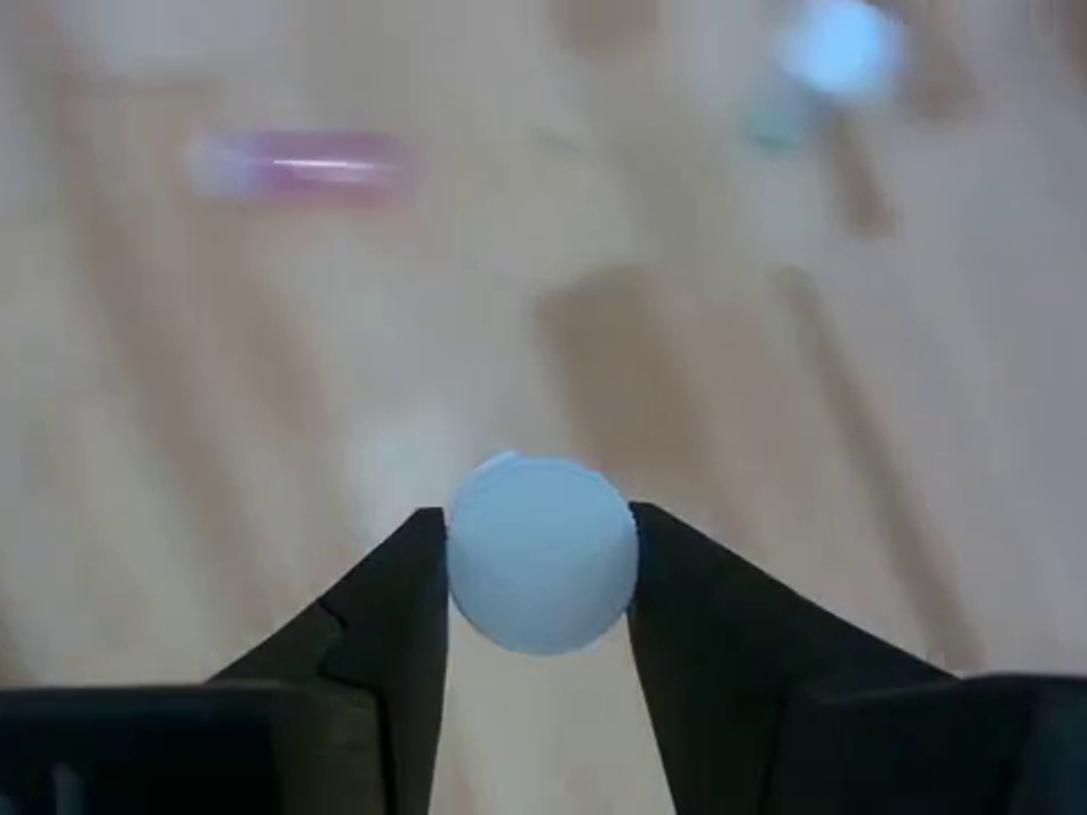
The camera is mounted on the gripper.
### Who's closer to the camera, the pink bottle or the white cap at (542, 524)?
white cap

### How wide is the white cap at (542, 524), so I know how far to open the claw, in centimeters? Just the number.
2.4

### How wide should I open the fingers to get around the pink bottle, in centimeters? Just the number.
2.7

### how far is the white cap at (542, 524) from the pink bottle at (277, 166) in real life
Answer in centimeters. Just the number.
24.9

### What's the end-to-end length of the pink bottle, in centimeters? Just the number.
9.2

